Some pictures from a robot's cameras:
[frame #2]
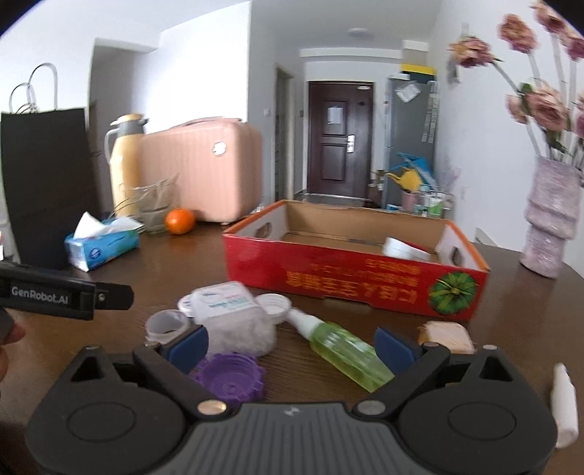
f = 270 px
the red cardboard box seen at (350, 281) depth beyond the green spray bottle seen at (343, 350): 94mm
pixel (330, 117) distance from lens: 4233mm
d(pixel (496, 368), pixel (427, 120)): 3133mm
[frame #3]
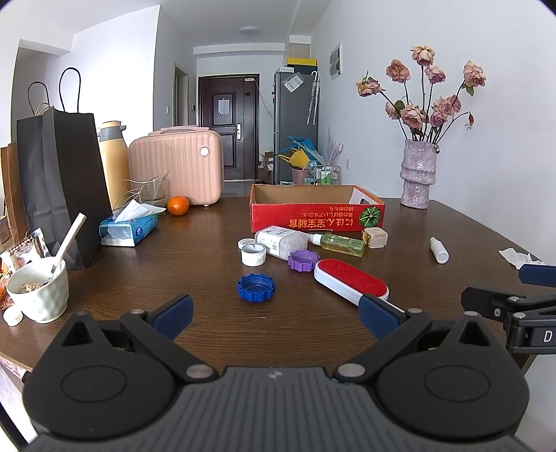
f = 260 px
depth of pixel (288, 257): 474mm
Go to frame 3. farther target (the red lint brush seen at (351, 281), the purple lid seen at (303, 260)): the purple lid
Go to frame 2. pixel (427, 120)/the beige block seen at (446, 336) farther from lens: pixel (427, 120)
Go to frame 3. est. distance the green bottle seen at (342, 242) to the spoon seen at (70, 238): 495mm
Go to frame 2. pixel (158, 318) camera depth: 251mm
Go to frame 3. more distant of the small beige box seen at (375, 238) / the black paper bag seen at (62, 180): the small beige box
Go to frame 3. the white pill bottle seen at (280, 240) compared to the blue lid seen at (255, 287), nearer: the blue lid
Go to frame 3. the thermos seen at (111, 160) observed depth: 700mm
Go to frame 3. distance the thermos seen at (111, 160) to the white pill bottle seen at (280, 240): 644mm
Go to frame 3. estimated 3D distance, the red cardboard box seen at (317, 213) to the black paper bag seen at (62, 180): 549mm
